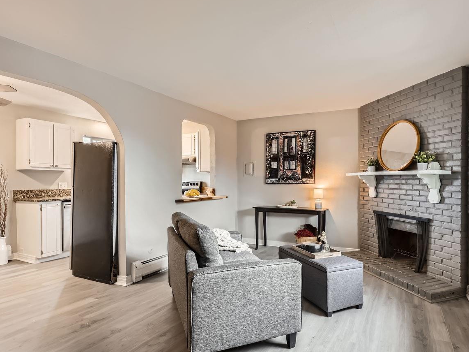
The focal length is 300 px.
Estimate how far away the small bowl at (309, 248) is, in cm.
313.7
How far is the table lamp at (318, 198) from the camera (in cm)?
505.1
